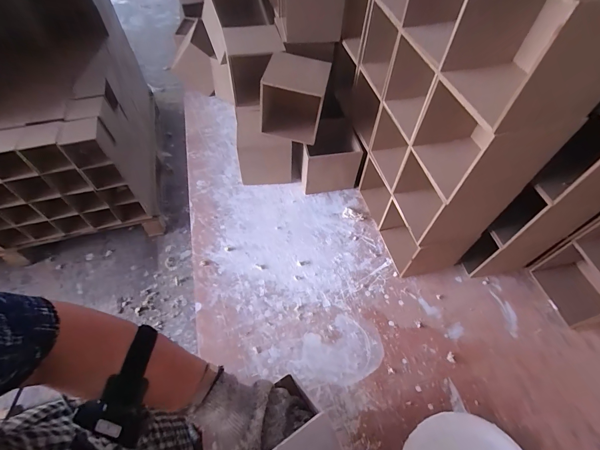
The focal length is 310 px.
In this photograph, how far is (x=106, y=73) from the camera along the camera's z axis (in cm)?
120.4

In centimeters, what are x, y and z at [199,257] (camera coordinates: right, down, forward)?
(-19.1, 6.3, 58.3)

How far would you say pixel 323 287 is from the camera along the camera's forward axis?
55.8cm

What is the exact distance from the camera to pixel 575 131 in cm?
32.7

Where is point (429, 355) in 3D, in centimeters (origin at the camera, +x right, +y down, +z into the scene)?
(20.8, 21.0, 49.4)

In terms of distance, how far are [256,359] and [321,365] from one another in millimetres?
103

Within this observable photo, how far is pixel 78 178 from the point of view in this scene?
109.9cm

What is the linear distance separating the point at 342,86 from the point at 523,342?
0.62 metres

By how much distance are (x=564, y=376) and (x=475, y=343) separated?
135 mm

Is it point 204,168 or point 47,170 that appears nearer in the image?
point 204,168

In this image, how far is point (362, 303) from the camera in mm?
542

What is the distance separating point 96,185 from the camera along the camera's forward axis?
3.702ft

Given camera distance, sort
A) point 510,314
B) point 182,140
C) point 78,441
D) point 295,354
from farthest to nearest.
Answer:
1. point 182,140
2. point 510,314
3. point 295,354
4. point 78,441

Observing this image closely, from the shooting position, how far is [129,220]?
1331 mm

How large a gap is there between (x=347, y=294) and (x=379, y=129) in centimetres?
30.5

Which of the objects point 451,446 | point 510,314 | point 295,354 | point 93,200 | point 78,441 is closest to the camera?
point 78,441

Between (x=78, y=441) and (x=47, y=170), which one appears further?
(x=47, y=170)

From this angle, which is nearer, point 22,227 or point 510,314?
point 510,314

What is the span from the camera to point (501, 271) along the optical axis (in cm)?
56.9

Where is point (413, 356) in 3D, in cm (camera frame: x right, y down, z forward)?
(18.1, 21.0, 49.4)

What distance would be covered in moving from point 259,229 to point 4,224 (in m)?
1.16

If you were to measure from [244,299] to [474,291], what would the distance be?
0.41 m

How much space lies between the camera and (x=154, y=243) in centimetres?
143.7
